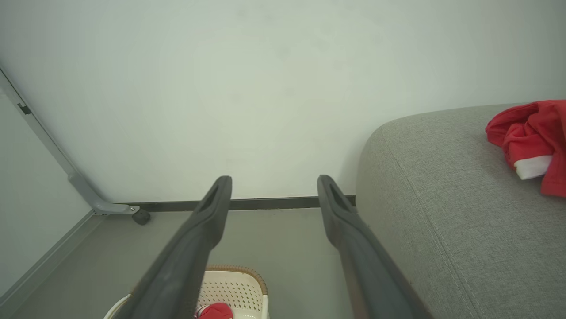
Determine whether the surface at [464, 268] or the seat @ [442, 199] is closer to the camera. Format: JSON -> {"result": "surface at [464, 268]"}
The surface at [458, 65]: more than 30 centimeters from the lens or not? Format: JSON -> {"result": true}
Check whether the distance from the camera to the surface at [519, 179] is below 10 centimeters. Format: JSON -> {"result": false}
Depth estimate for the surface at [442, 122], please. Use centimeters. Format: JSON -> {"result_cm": 37.4}
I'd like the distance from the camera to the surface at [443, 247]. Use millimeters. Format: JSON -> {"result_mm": 221}
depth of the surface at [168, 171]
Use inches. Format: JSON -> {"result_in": 28.7}
